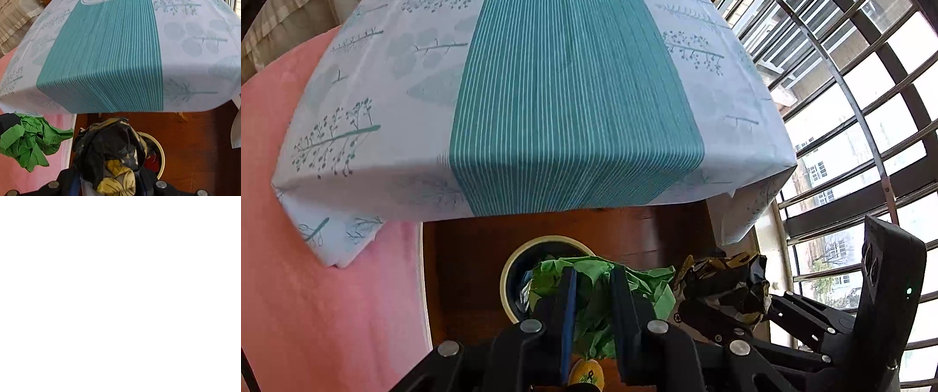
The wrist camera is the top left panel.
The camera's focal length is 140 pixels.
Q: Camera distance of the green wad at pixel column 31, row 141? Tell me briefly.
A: Roughly 0.123 m from the viewpoint.
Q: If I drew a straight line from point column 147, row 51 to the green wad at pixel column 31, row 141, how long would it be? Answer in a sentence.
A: My estimate is 0.186 m.
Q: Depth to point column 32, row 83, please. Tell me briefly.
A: Close to 0.256 m.
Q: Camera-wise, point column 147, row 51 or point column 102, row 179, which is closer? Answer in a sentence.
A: That would be point column 102, row 179.
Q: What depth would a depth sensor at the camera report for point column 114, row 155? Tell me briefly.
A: Maybe 0.073 m.
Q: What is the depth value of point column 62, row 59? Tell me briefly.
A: 0.252 m.
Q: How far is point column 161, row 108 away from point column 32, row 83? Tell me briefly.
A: Around 0.272 m.
